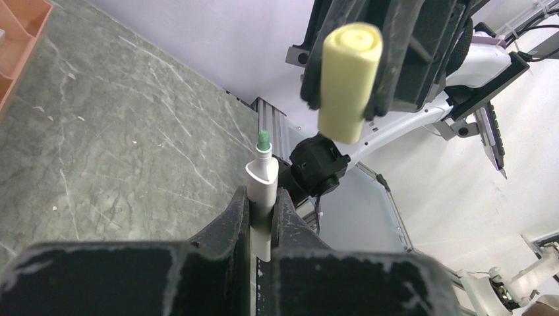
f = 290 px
the spot at pixel (236, 81) camera distance ... 68.2 cm
the spot at pixel (345, 180) z-depth ... 78.5 cm
spatial distance the spot at pixel (449, 76) to the spot at pixel (345, 180) ... 47.6 cm
depth to the spot at pixel (186, 65) ... 60.5 cm
the spot at pixel (449, 76) range from camera ... 33.6 cm
farther target (the spot at pixel (325, 90), the spot at pixel (443, 220)) ... The spot at pixel (443, 220)
the spot at pixel (190, 157) depth from viewpoint ... 44.4 cm
